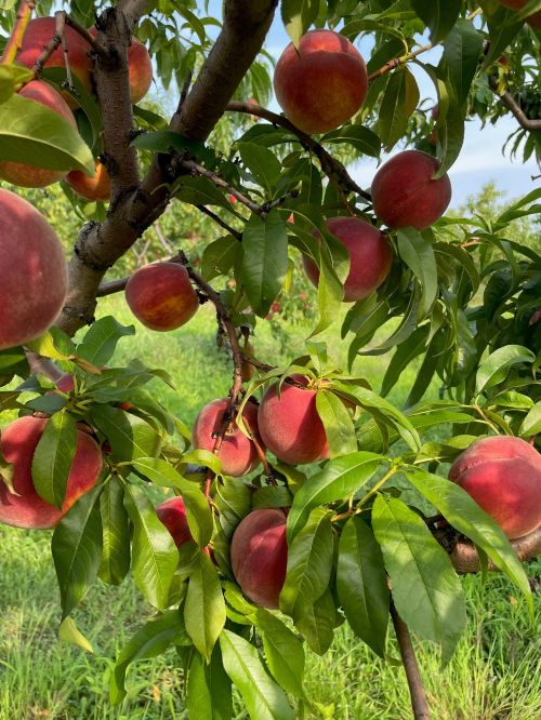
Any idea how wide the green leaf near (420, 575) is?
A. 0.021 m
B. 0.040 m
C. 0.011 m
B
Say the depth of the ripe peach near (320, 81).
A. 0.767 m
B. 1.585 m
A
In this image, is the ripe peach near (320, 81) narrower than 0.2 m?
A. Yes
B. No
A
